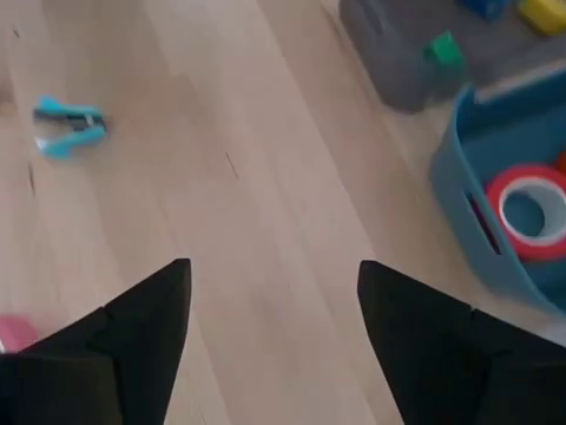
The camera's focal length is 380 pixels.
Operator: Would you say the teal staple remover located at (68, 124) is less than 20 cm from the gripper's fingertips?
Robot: nope
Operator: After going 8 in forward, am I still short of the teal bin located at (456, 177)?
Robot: nope
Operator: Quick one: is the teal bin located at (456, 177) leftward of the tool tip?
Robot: nope
